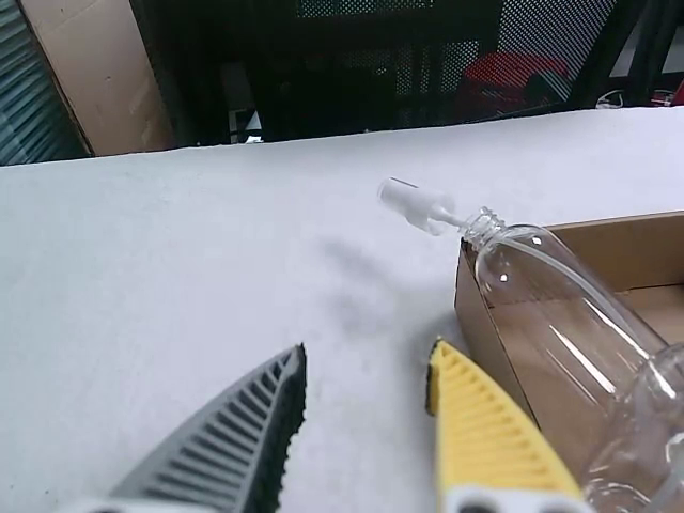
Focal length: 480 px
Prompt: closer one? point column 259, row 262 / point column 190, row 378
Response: Point column 190, row 378

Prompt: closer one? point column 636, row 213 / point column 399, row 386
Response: Point column 399, row 386

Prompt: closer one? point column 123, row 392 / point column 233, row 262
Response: Point column 123, row 392

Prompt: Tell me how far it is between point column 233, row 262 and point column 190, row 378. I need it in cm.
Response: 9.9 cm

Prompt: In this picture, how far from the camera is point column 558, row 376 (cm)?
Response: 24.8 cm

